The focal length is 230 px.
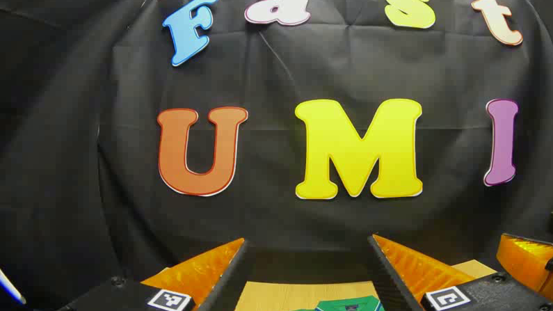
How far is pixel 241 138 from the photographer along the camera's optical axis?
22.42 inches

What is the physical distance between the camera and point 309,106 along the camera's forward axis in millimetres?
536

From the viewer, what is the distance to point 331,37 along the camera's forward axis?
52.5 cm

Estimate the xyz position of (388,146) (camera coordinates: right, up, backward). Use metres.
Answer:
(0.280, 0.022, -0.509)

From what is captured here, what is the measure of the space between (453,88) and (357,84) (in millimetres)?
310

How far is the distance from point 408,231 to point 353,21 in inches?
27.88

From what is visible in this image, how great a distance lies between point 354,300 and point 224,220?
1.399ft

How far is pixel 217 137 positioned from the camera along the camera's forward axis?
0.58m

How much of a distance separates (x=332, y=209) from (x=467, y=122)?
0.49 meters

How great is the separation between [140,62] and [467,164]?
1114mm

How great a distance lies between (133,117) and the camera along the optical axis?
0.60m

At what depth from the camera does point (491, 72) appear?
392 mm

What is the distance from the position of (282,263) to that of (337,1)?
905 mm

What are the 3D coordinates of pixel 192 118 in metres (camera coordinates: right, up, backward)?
(-0.240, 0.112, -0.589)

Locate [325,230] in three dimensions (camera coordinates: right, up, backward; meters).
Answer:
(0.122, -0.224, -0.540)

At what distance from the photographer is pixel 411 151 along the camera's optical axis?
1.638 ft

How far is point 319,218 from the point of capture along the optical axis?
0.54 meters

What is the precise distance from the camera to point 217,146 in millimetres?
580
